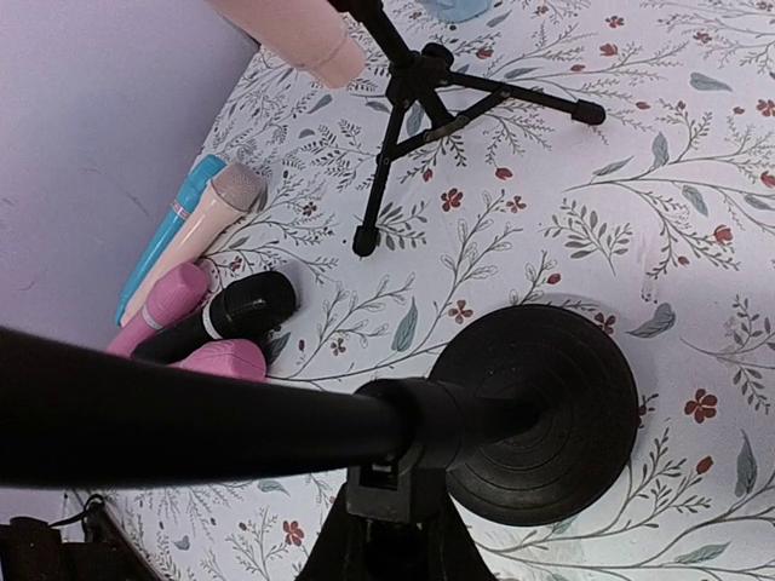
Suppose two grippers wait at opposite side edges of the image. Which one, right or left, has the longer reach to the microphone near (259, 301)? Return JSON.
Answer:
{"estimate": "right"}
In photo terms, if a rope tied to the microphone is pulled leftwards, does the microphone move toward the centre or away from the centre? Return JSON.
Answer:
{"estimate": "away from the centre"}
